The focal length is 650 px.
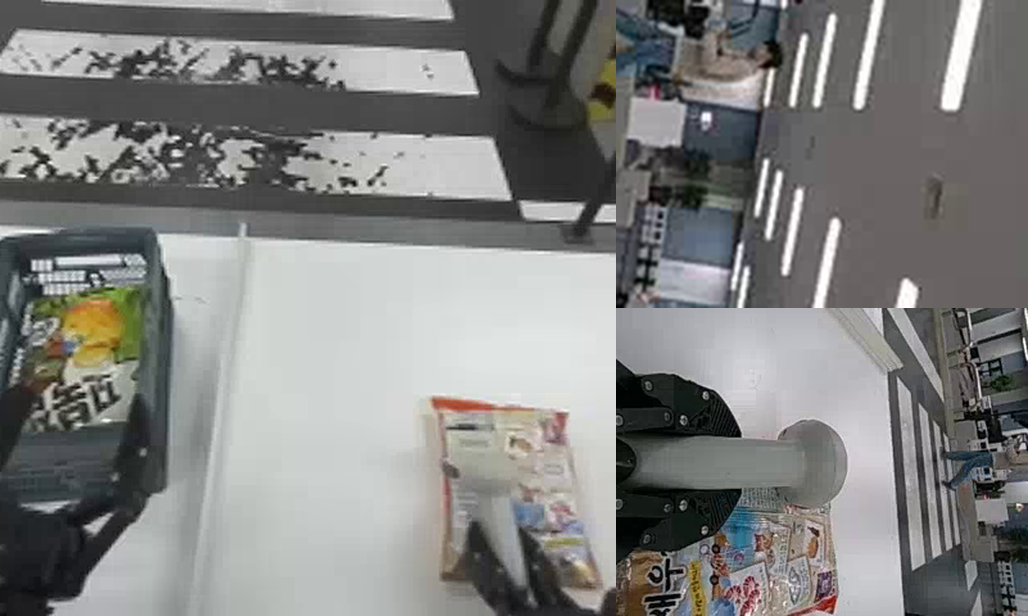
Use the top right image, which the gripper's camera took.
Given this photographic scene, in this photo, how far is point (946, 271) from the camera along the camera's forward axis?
401.3cm

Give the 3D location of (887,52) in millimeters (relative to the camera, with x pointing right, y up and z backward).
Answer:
(557, 928, -6208)

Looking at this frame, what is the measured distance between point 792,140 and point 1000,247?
7103mm

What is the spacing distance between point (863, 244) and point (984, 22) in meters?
2.32

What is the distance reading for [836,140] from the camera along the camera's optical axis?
7.48m

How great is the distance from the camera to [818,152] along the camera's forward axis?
829.7cm

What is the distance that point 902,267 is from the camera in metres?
4.70

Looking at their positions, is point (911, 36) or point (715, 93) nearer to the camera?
point (911, 36)

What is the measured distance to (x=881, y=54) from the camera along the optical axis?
6426 mm

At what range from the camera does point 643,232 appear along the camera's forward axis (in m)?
14.58

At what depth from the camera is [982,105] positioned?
4.02m

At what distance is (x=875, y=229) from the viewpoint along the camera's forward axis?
547.7 cm

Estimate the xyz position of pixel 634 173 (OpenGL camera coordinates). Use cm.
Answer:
(-242.4, -24.2, -809.7)

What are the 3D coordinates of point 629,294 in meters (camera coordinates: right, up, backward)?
(-3.997, -2.931, -12.784)

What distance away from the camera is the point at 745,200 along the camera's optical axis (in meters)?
14.50

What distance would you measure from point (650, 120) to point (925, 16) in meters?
4.57

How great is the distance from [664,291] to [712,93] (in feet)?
15.49

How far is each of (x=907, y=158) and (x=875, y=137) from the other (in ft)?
3.17

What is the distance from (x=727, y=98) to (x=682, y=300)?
187.07 inches
